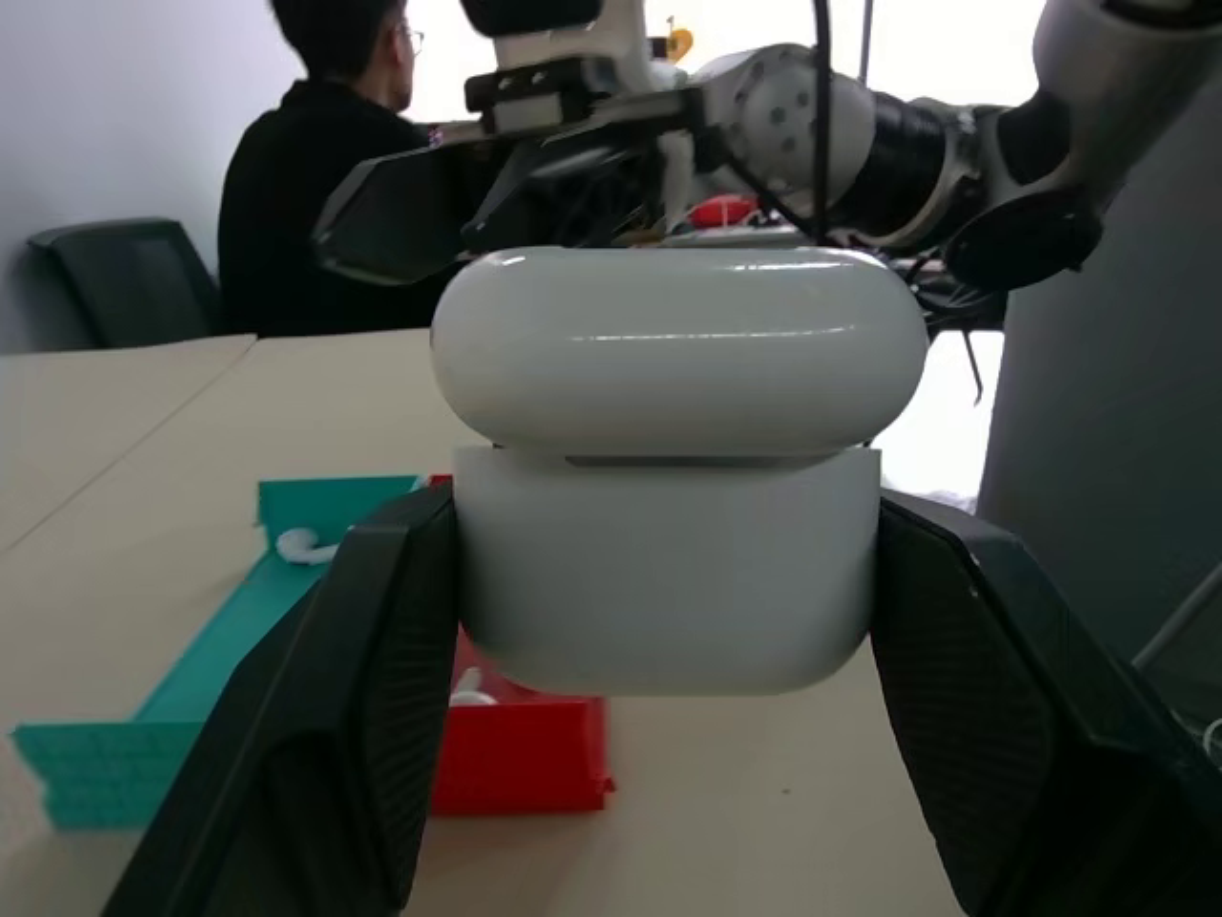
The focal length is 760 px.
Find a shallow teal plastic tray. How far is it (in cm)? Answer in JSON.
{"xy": [107, 774], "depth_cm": 22.7}
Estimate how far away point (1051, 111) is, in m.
0.303
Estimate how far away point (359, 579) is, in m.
0.072
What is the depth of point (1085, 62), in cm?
28.5
